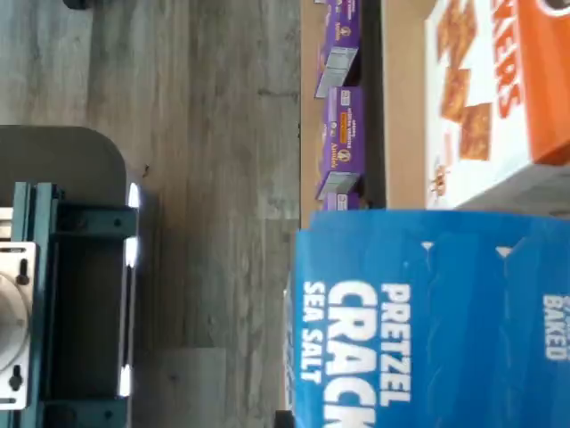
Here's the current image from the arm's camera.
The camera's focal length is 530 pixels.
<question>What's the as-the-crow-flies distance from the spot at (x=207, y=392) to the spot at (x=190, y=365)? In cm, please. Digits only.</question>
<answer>5.9</answer>
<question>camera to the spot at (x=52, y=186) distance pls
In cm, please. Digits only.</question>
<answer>65.3</answer>
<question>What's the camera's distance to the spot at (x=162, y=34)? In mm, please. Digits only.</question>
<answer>1127</answer>
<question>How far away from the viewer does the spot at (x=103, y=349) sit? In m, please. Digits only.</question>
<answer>0.679</answer>
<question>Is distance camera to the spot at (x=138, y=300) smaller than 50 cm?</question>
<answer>No</answer>
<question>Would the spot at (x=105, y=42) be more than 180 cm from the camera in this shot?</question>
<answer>No</answer>
